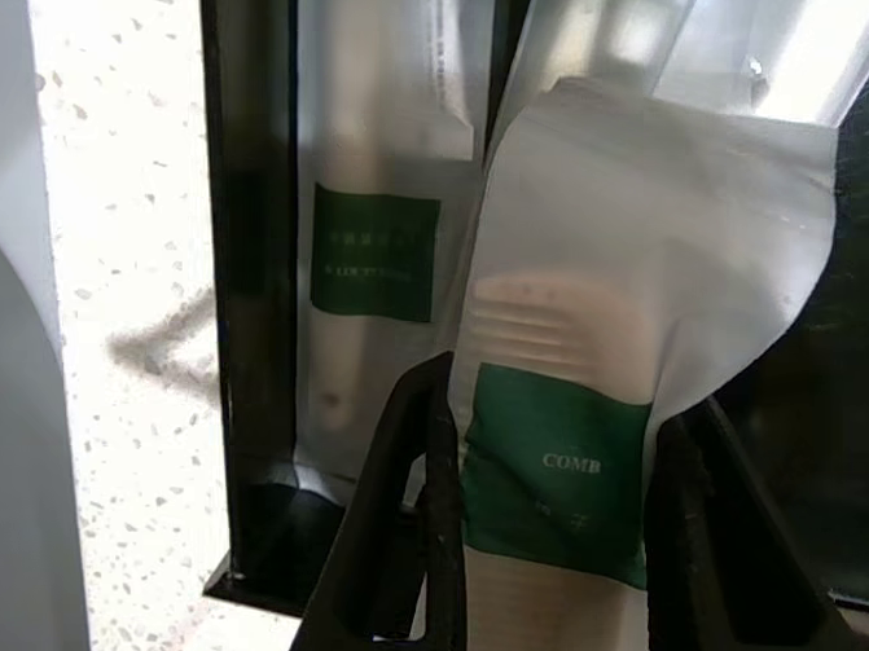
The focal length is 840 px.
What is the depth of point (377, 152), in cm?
16.7
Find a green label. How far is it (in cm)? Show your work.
Pixel: (371, 228)
Opposite edges: (368, 315), (377, 194)
Apparent size = sqrt((377 - 368)^2 + (315 - 194)^2) = 121 px
Real size: about 2.7 cm
Distance = focal length * real size / apparent size = 840 * 2.7 / 121 = 18.7 cm
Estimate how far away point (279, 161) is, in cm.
17.5
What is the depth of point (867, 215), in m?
0.165
